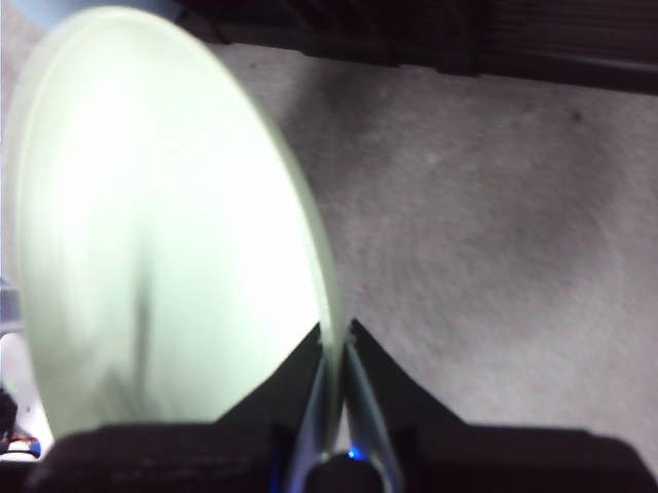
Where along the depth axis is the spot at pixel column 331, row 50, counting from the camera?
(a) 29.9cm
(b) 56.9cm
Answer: a
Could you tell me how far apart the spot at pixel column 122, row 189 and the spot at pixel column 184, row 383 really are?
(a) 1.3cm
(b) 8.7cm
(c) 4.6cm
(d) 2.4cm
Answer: b
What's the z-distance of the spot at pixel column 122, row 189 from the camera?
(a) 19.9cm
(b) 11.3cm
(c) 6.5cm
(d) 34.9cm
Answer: a
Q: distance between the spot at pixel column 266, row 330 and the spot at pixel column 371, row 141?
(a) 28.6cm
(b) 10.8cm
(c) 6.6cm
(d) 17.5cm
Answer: d
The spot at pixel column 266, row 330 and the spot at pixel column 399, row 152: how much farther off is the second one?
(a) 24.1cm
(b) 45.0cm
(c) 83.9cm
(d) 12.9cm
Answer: d
